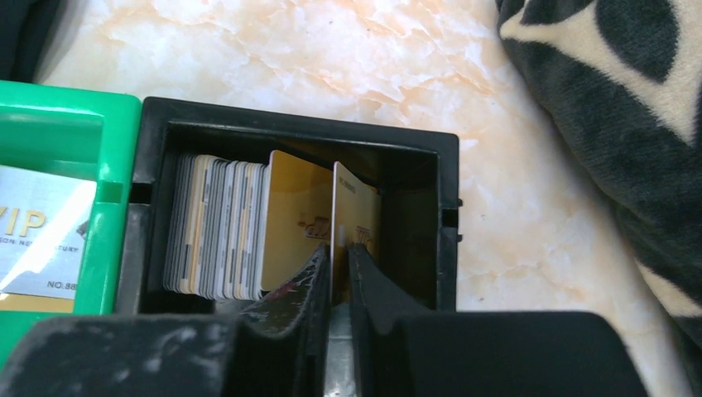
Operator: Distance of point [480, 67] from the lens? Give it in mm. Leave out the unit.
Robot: 243
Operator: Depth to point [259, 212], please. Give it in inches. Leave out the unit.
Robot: 5.3
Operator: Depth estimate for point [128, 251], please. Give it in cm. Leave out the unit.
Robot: 11.8
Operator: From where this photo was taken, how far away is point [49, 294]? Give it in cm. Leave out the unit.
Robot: 15.7
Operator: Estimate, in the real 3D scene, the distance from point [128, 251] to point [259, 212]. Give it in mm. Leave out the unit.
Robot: 45
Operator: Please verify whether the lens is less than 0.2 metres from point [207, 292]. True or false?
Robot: True.
